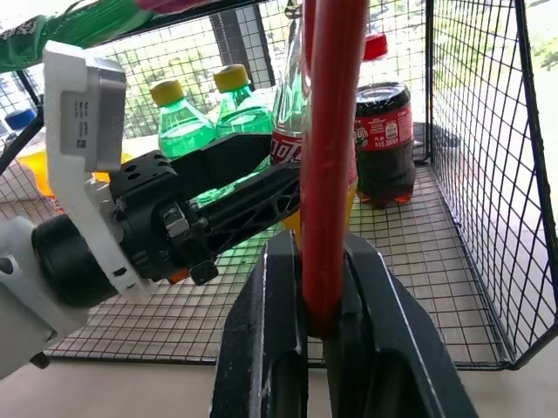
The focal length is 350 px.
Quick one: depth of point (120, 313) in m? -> 0.282 m
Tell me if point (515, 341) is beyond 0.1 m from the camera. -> yes
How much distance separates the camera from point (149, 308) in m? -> 0.278 m
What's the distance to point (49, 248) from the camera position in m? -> 0.144 m
